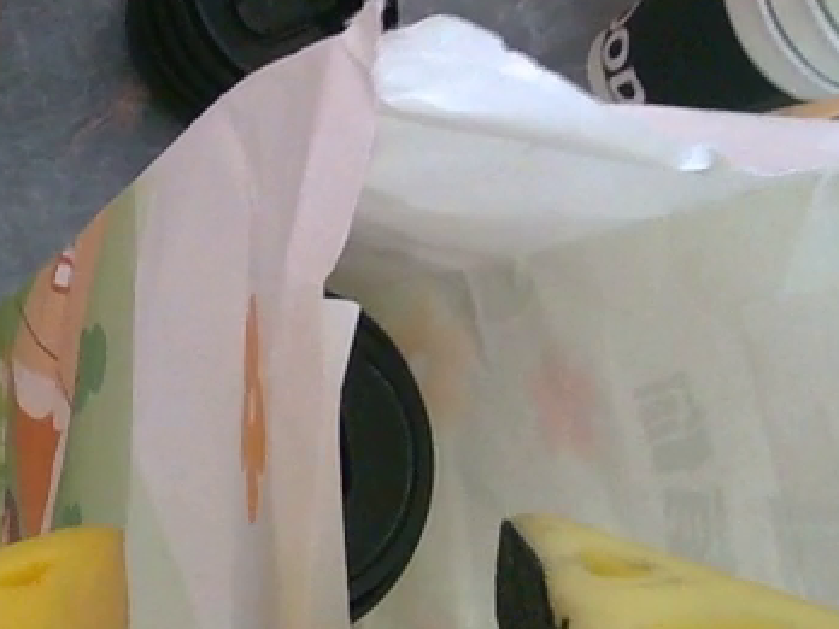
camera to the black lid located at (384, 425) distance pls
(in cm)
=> Around 24.4 cm.
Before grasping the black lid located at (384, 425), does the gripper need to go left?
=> No.
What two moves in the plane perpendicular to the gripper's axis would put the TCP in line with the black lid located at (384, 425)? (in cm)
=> 2.0 cm right, 8.2 cm down.
